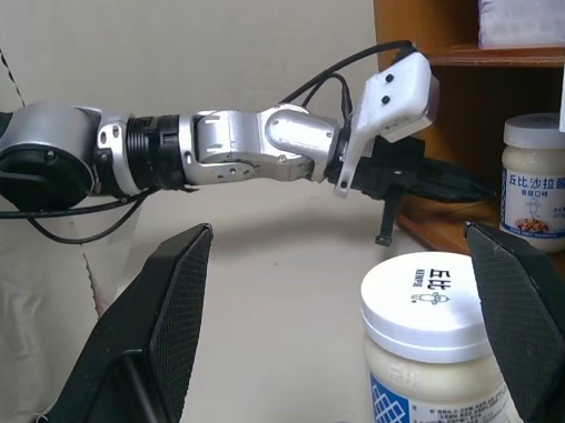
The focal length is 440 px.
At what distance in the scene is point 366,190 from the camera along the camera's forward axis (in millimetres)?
340

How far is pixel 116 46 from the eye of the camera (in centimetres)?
85.8

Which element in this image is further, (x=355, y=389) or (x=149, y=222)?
(x=149, y=222)

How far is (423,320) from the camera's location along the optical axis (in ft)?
0.485

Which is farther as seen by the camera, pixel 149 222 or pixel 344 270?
pixel 149 222

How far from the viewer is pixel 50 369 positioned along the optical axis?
1.054 metres

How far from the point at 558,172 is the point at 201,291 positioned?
254mm

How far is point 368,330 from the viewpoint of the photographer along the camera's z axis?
0.532 feet

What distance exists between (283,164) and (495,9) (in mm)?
181

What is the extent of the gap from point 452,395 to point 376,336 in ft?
0.105

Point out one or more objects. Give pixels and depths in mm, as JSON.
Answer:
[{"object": "table bottle", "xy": [426, 330], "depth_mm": 144}]

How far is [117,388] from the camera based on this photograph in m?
0.067

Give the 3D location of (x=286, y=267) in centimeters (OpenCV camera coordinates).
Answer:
(0.3, 5.0, 39.0)

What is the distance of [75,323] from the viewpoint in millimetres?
1029

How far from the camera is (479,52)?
26.5 centimetres

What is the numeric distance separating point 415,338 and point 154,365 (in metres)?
0.102

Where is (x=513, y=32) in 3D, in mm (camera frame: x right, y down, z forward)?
(142, -111, 261)

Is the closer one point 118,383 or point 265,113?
point 118,383
